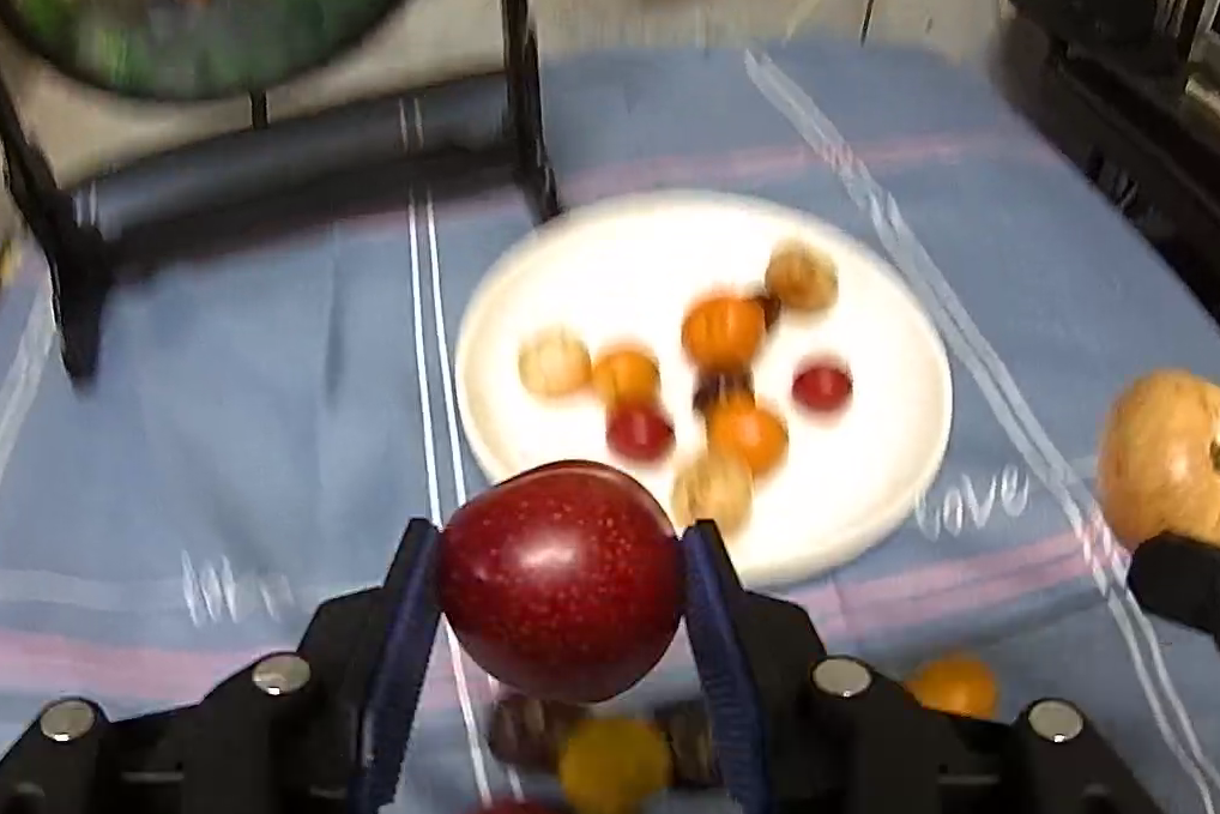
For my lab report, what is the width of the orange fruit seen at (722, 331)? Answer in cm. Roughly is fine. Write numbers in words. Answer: Four centimetres
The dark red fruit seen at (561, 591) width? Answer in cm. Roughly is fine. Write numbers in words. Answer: Four centimetres
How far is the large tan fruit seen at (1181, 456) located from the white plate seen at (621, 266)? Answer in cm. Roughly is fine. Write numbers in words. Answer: Thirty-six centimetres
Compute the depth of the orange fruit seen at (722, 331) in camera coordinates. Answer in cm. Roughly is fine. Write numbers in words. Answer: Thirty-seven centimetres
